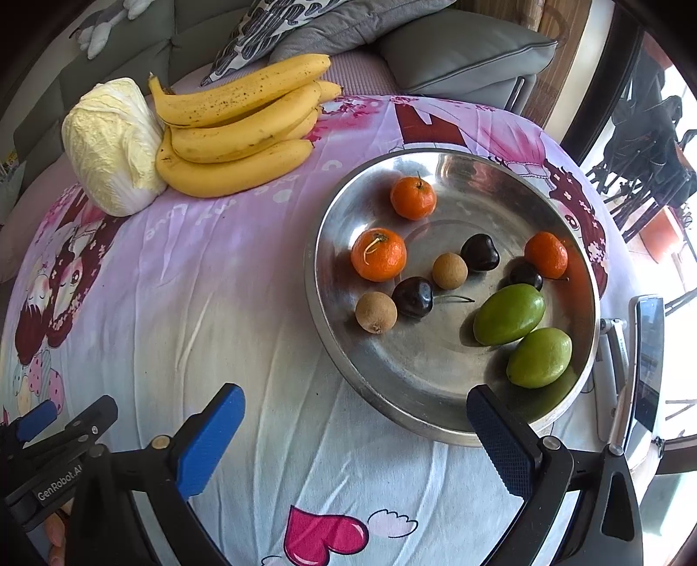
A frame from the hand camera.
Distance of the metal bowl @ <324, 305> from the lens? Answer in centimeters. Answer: 16.9 cm
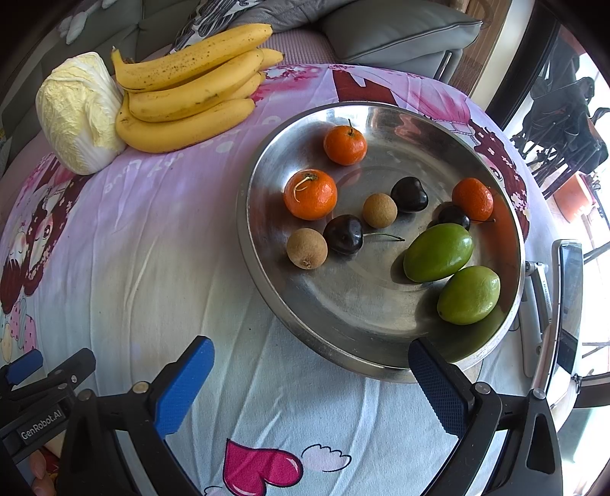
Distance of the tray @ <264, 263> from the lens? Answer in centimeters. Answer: 14.5 cm
